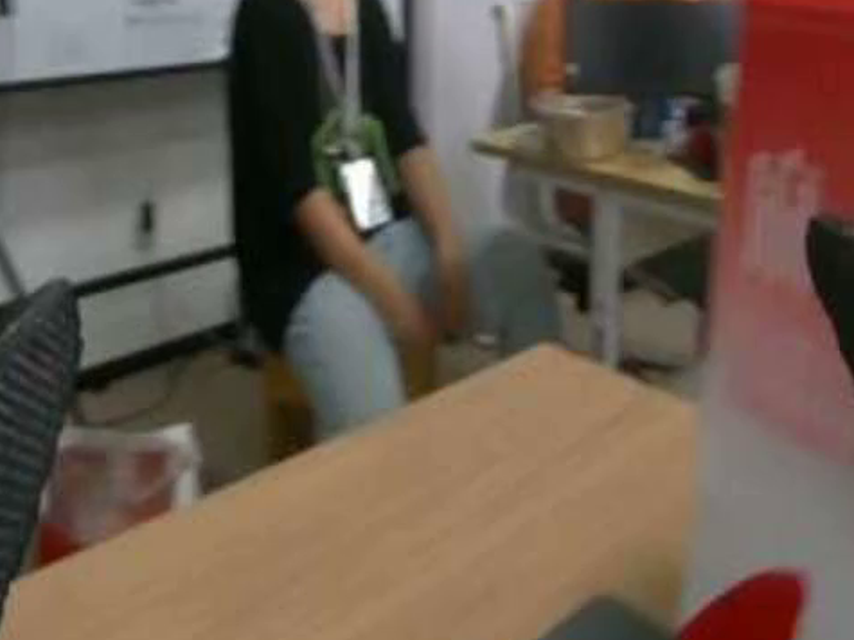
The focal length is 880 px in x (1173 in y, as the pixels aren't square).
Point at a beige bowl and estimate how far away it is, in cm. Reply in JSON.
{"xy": [583, 123], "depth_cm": 152.1}
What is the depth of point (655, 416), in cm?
73.2
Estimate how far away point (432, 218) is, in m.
2.00
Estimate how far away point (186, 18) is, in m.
2.49
